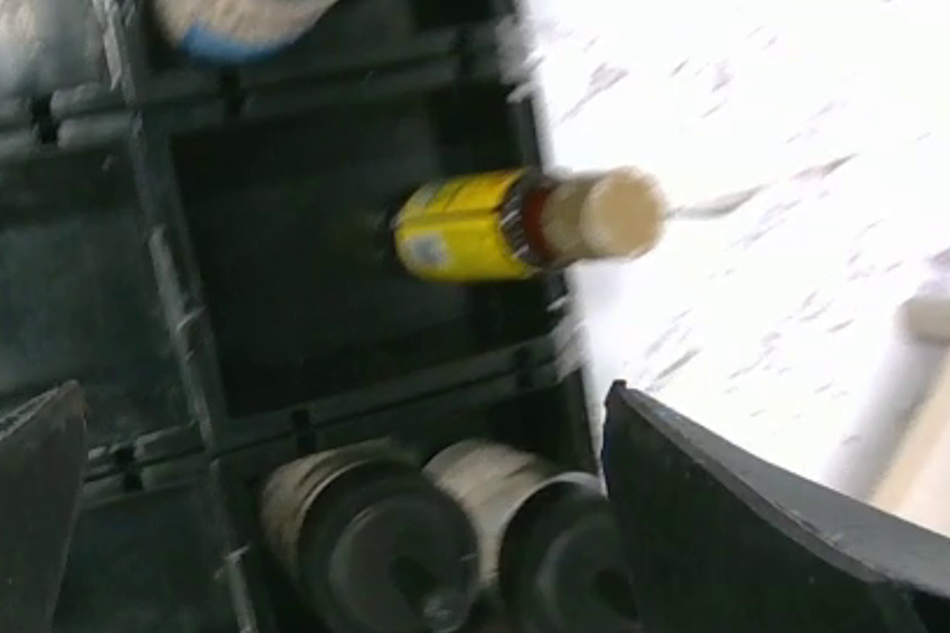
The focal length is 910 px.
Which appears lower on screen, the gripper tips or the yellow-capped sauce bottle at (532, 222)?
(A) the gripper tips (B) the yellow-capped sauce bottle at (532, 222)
A
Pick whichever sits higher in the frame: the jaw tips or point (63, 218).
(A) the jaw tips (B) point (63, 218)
B
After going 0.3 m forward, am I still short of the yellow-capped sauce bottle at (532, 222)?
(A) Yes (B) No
B
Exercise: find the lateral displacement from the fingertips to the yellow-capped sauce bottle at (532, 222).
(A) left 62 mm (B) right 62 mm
B
